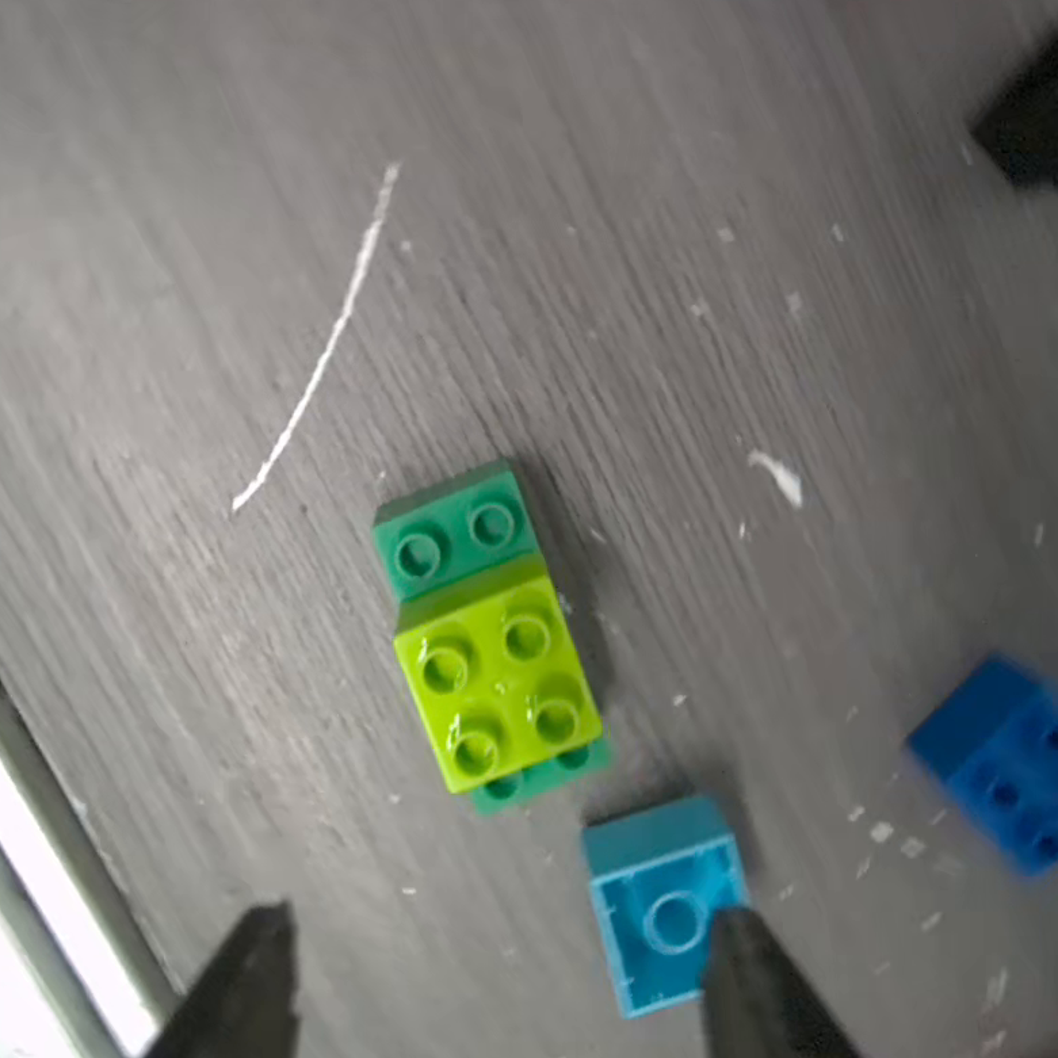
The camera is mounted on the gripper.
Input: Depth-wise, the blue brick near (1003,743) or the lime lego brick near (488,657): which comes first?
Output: The lime lego brick.
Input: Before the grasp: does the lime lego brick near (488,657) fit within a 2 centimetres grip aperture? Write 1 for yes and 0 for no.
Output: 0
